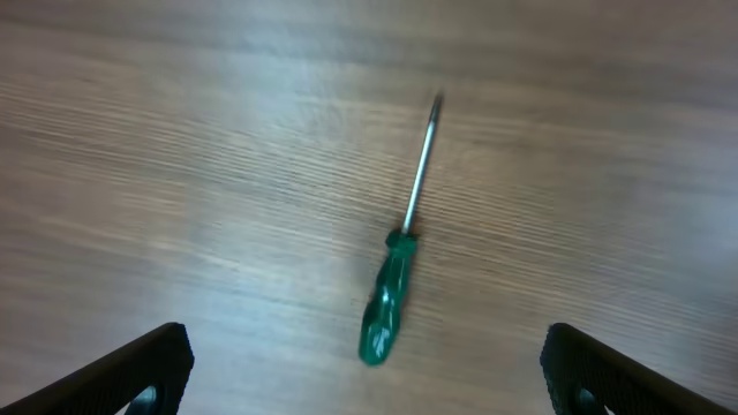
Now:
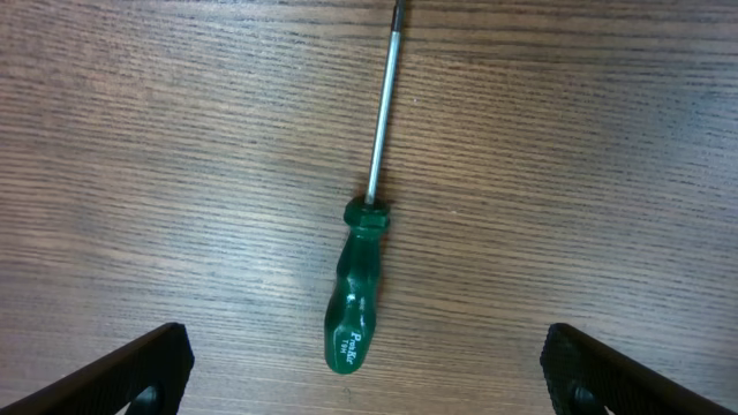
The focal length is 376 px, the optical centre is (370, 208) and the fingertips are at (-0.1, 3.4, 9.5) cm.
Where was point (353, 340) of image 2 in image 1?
[383, 336]
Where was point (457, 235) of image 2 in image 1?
[463, 264]
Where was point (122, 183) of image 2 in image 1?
[229, 207]
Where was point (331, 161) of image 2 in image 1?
[379, 203]
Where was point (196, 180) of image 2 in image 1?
[281, 208]
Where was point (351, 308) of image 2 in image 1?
[384, 307]
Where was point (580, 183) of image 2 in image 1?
[555, 233]
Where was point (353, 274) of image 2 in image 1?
[388, 283]
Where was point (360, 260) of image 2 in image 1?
[394, 273]
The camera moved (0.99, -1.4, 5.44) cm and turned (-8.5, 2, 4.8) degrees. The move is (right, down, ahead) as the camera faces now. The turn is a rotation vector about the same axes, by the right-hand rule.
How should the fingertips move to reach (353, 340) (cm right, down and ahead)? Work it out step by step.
Match in image 1: (383, 336)
Lens distortion: small
Without the rotation = (383, 336) rotated by (8.5, -2, -4.8) degrees = (378, 275)
Parallax in y = 275 - 340 = -65 px
Pixels from centre = 275 - 208 = 67 px
Depth = (focal length * move down - pixels from centre * move ahead) / parallax = (376 * (-1.4) - 67 * 5.44) / (-65) = (-526.4 - 364.48) / (-65) = -890.88 / (-65) = 13.7 cm
Right of the camera = (x - centre x) * depth / focal length = (353 - 370) * 13.7 / 376 = -0.6 cm
Down from the camera = (y - centre y) * depth / focal length = (340 - 208) * 13.7 / 376 = 4.8 cm
From the fingertips = (right, down, depth) - fingertips = (-0.6, 4.8, 13.7) - (-0.1, 3.4, 9.5) = (-0.5, 1.4, 4.2) cm
Between the fingers? no
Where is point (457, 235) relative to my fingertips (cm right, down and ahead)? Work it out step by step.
Match in image 1: (463, 264)
Lens distortion: small
Without the rotation = (463, 264) rotated by (8.5, -2, -4.8) degrees = (450, 200)
Parallax in y = 200 - 235 = -35 px
Pixels from centre = 200 - 208 = -8 px
Depth = (focal length * move down - pixels from centre * move ahead) / parallax = (376 * (-1.4) - (-8) * 5.44) / (-35) = (-526.4 - (-43.52)) / (-35) = -482.88 / (-35) = 13.8 cm
Right of the camera = (x - centre x) * depth / focal length = (457 - 370) * 13.8 / 376 = 3.2 cm
Down from the camera = (y - centre y) * depth / focal length = (235 - 208) * 13.8 / 376 = 1.0 cm
From the fingertips = (right, down, depth) - fingertips = (3.2, 1.0, 13.8) - (-0.1, 3.4, 9.5) = (3.3, -2.4, 4.3) cm
Between the fingers? no
